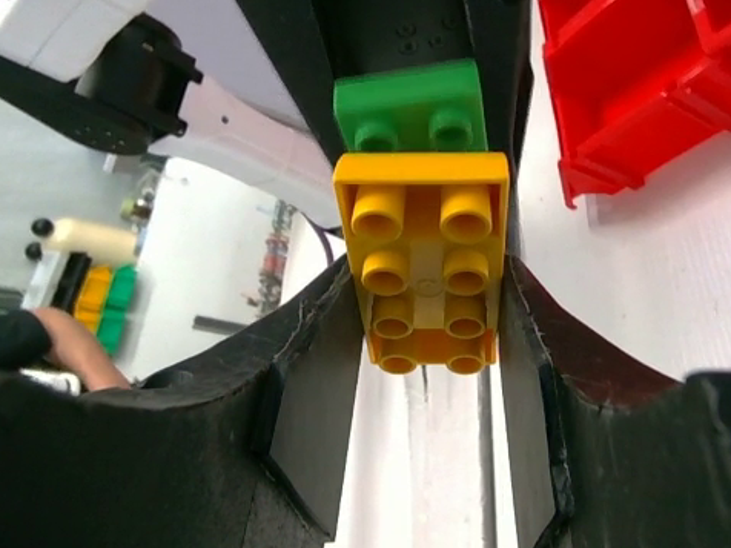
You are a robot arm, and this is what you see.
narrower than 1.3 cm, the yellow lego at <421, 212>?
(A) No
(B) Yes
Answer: (A) No
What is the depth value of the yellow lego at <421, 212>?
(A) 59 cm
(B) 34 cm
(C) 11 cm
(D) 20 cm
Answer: (C) 11 cm
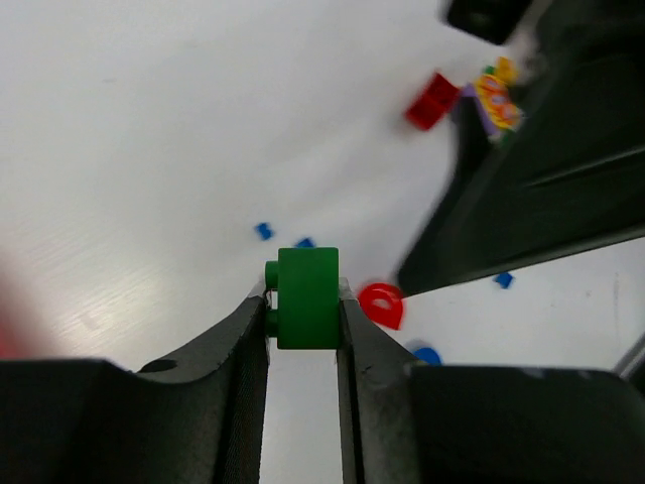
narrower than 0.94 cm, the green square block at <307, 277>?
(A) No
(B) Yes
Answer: (A) No
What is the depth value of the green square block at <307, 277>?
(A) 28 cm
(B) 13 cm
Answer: (B) 13 cm
